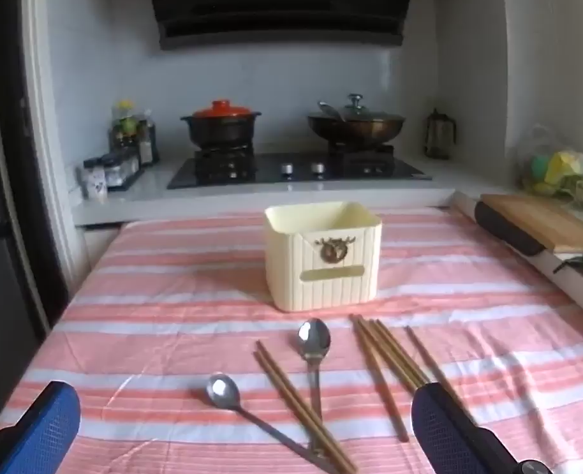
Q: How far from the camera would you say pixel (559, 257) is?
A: 60.0 centimetres.
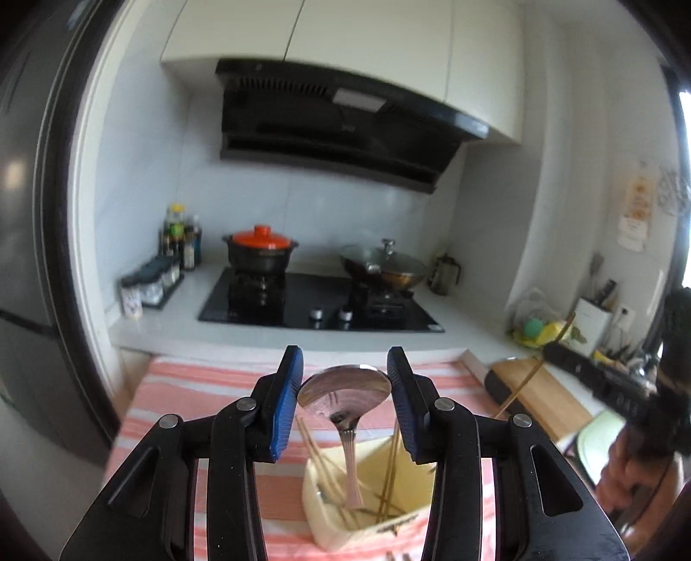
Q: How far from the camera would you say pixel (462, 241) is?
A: 112.2 centimetres.
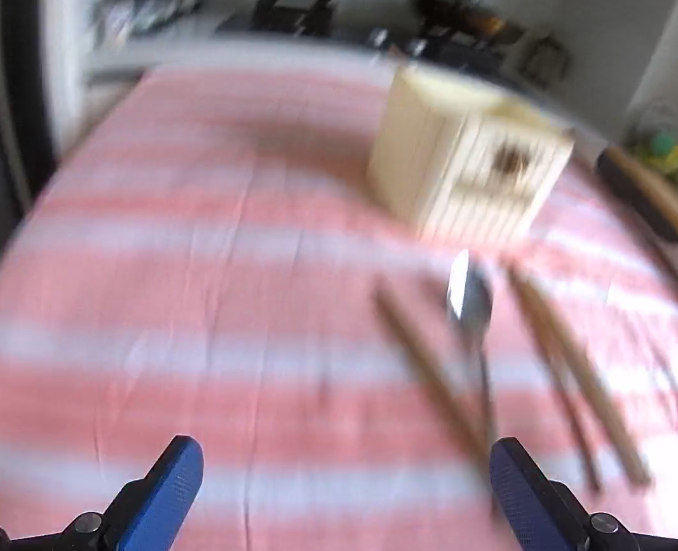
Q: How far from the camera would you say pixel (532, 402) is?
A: 24.9 centimetres.
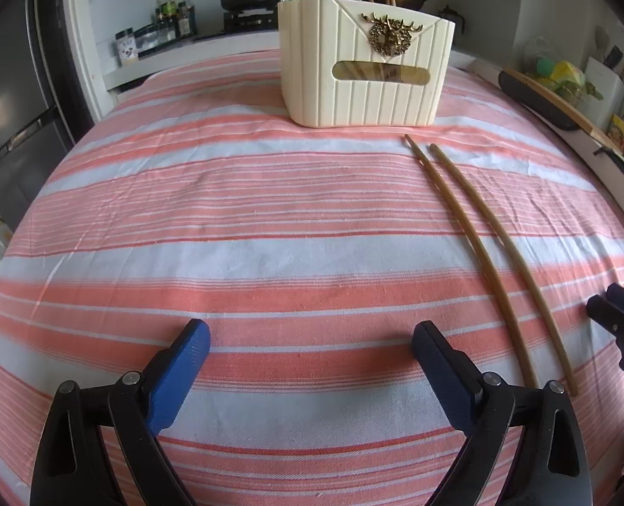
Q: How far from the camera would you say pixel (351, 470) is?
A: 7.6 centimetres.
